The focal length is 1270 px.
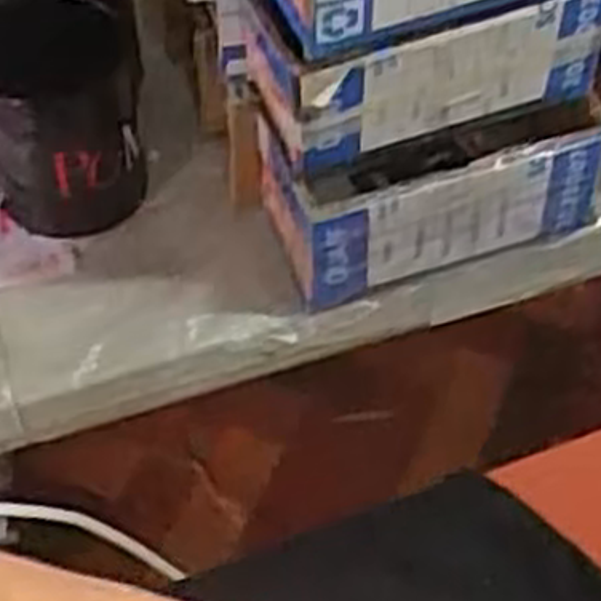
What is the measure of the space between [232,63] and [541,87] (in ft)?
0.477

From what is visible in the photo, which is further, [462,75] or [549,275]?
[549,275]

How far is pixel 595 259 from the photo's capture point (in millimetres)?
676

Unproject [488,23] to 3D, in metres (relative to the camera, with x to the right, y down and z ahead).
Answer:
(0.079, -0.116, 0.531)

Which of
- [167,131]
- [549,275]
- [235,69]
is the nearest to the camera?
[235,69]

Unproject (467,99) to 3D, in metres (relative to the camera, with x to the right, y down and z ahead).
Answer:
(0.075, -0.090, 0.570)

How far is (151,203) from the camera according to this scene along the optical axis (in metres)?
0.681

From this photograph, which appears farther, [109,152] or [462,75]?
[109,152]

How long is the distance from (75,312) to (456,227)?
19.6cm

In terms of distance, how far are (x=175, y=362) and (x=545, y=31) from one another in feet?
0.789

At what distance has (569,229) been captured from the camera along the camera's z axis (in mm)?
653

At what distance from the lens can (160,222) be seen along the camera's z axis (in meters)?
0.677

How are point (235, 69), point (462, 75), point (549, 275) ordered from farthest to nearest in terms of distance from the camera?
point (549, 275), point (235, 69), point (462, 75)

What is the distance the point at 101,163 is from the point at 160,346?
97mm

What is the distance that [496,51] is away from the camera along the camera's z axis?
1.806ft

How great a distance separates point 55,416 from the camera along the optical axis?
0.635m

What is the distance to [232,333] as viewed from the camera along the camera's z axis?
636 millimetres

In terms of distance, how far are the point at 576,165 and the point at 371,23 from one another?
0.511ft

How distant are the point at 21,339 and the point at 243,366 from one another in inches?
4.37

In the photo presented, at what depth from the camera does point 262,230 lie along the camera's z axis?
0.652 meters

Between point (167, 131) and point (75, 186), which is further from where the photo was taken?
point (167, 131)

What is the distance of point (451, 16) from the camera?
516mm

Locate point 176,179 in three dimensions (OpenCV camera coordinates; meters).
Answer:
(-0.067, -0.065, 0.695)
